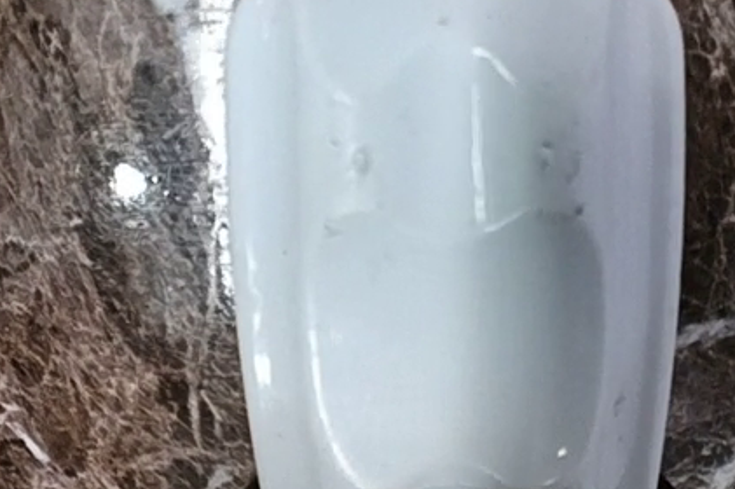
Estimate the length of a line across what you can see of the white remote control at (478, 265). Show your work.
Physical size: about 5.0 cm
Endpoints: (234, 265), (680, 265)
Size in the image = 680 - 234 = 446 px
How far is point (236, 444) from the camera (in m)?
0.09
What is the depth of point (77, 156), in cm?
7.9
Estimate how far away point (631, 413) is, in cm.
6.3
